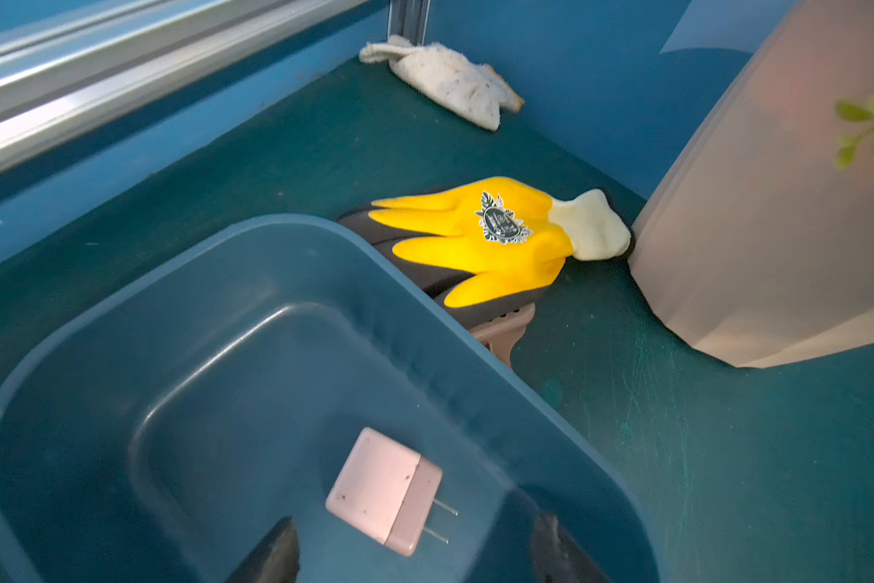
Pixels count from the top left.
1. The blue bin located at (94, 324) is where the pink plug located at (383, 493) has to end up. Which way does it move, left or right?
left
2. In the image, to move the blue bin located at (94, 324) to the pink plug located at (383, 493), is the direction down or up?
down
